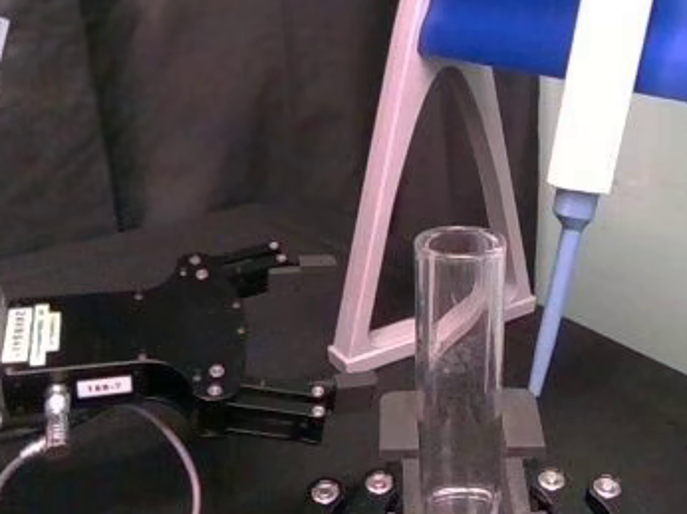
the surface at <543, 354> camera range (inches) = 14.4
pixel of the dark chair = Not visible.
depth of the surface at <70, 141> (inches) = 27.9
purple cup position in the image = Not in this picture.
